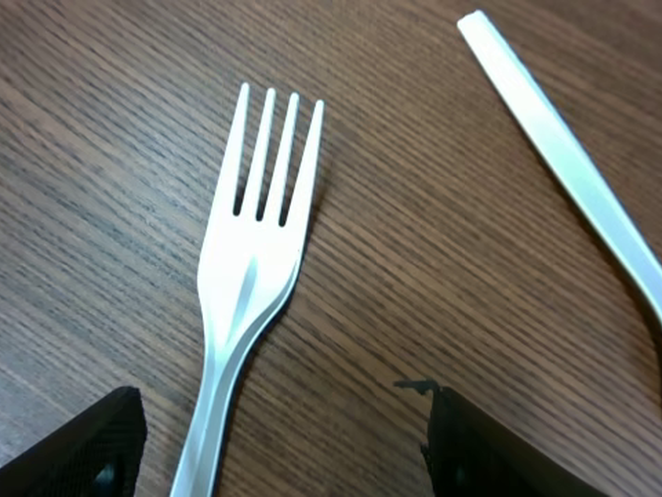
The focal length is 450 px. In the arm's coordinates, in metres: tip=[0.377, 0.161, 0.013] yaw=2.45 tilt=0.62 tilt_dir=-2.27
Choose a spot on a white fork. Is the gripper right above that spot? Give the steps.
White fork: pixel (253, 249)
Going straight down, the gripper lands at: (284, 391)
Error right in the image ≈ -0.009 m
Error up in the image ≈ 0.038 m
Image right, in the arm's axes = (cos(yaw), sin(yaw)) = (cos(2.45), sin(2.45)) = (-0.770, 0.638)
Image up, in the arm's axes = (-sin(yaw), cos(yaw)) = (-0.638, -0.770)
Move = error right × image right + error up × image up = -0.009 × (-0.770, 0.638) + 0.038 × (-0.638, -0.770) = (-0.017, -0.035) m
Target = tip + move = (0.377, 0.161) + (-0.017, -0.035) = (0.360, 0.126) m
Distance to move = √((-0.017)² + (-0.035)²) = 0.039 m
Lined up (within 0.02 m)? 0.039 ≥ 0.02, so no
